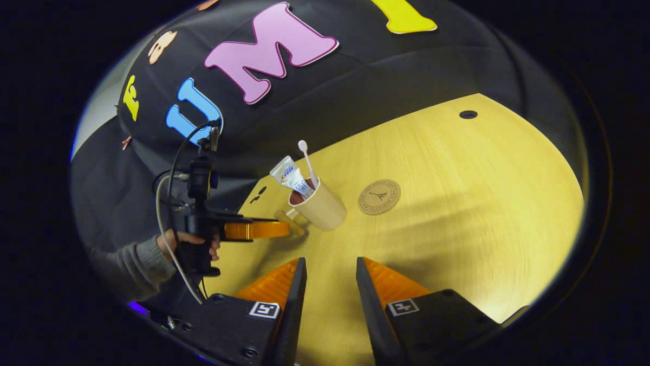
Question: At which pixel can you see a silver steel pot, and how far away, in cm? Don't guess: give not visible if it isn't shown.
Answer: not visible

Question: If I'm looking through this camera, how far away is the coaster @ x=379, y=197? Don't guess: give not visible if it isn't shown.
Answer: Looks like 31.2 cm.

